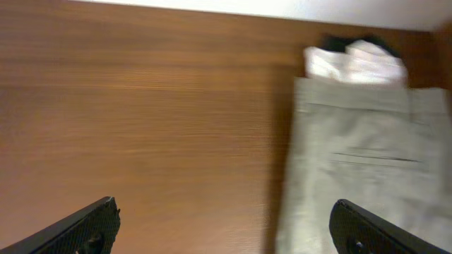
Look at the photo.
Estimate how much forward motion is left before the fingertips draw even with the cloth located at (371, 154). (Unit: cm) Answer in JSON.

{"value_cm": 21.2}

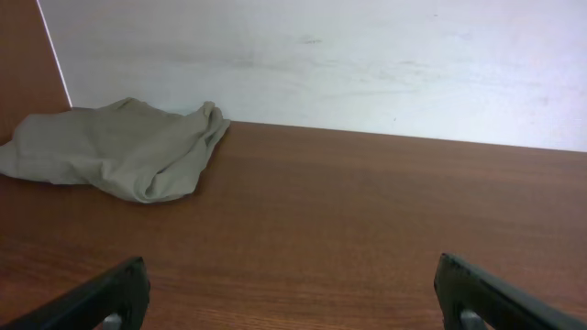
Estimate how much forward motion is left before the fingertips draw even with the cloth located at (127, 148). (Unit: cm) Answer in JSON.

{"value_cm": 34.0}

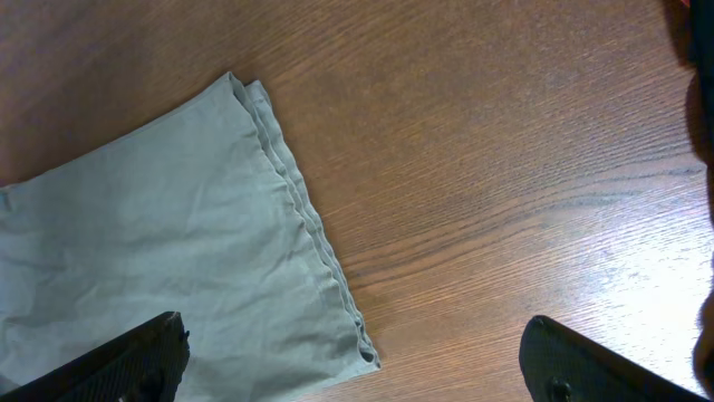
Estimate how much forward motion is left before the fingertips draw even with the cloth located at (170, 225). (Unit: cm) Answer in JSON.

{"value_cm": 21.3}

